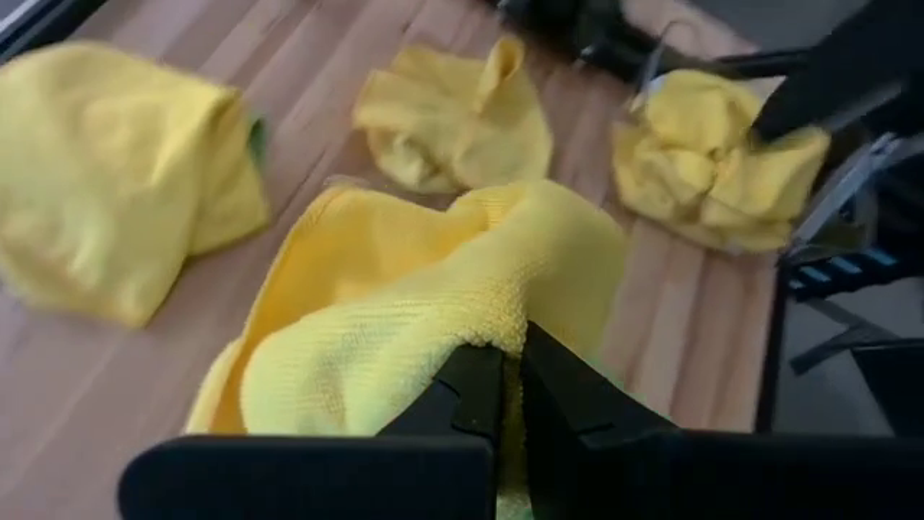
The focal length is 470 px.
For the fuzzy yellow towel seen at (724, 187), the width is 7 inches.
